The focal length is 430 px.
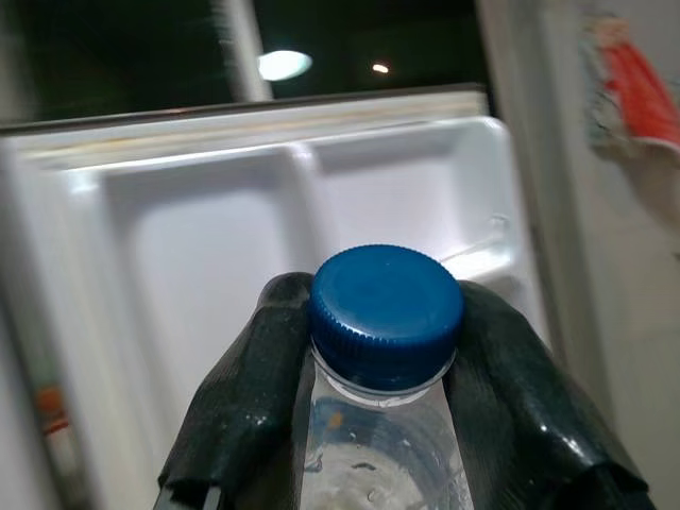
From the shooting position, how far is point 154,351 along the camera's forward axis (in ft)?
0.928

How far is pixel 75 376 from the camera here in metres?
0.255

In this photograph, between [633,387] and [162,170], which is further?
[633,387]

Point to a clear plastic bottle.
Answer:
(377, 468)

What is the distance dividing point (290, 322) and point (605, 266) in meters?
1.029

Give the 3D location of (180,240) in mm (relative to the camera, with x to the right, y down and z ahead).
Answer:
(-107, -9, 283)

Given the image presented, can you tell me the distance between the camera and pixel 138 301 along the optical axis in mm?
279

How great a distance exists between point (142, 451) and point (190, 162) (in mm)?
191

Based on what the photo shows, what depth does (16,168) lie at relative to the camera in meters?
0.248

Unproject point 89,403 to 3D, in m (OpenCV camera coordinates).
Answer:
(-0.152, 0.089, 0.259)

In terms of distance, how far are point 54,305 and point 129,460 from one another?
0.358ft

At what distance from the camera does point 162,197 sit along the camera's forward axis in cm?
27.9

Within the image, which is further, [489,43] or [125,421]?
[489,43]

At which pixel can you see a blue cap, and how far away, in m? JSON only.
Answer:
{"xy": [385, 312], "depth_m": 0.073}

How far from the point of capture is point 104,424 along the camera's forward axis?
0.266 meters

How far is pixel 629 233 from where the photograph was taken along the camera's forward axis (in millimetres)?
904

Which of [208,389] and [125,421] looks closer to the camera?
[208,389]

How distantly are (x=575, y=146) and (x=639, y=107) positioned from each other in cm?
14.0

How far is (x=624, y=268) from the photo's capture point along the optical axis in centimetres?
92.1
